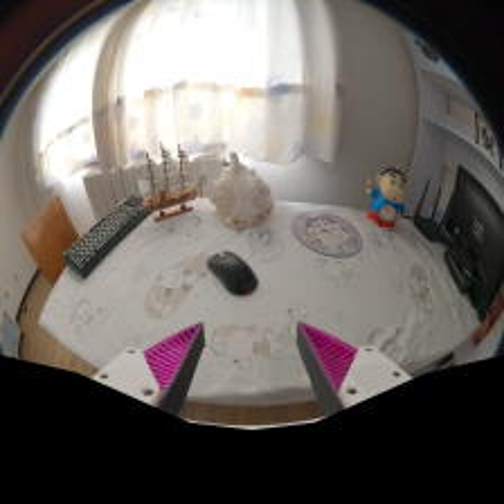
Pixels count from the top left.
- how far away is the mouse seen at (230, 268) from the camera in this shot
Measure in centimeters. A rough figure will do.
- around 40 centimeters
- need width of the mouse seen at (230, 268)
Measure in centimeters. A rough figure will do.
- around 7 centimeters
